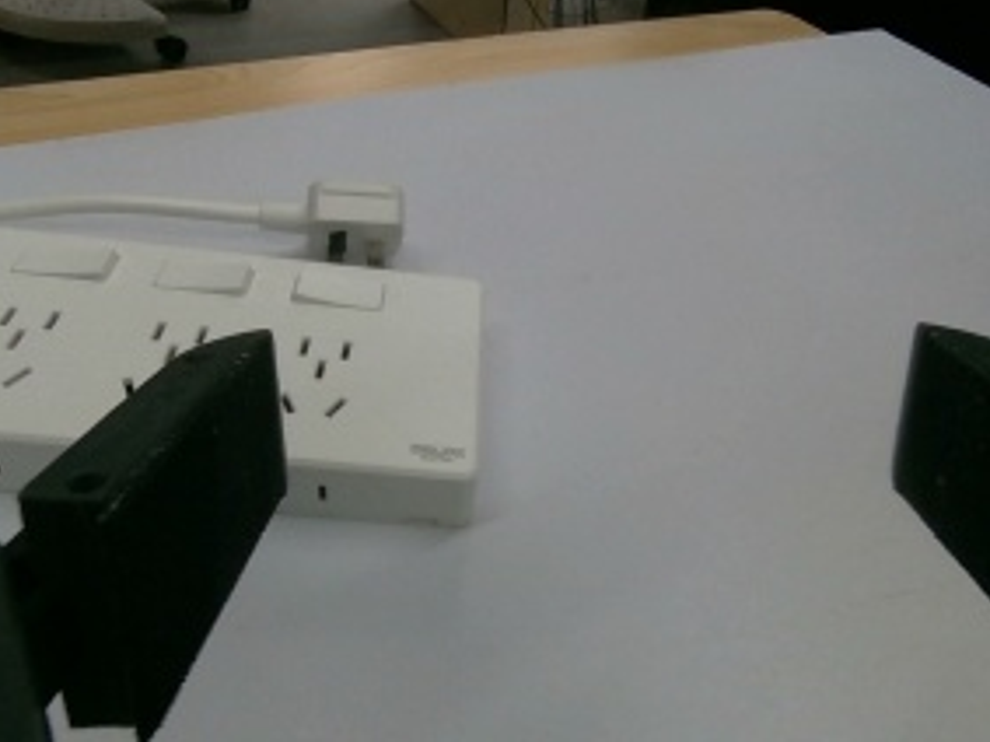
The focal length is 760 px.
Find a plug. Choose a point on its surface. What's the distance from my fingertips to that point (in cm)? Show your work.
Where the fingertips would meet: pixel (572, 372), depth ≈ 11.4 cm
Plug: pixel (355, 208), depth ≈ 27.8 cm
Ahead = object depth − fingertip depth = 27.8 − 11.4 = 16.4 cm
Right of the fingertips ≈ -6.6 cm
Down from the fingertips ≈ -4.9 cm
Distance = √(ahead² + right² + down²) = √(16.4² + (-6.6)² + (-4.9)²) = 18.3 cm
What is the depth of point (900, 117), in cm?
49.2
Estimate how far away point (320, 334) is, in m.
0.240
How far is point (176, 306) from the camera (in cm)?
24.0
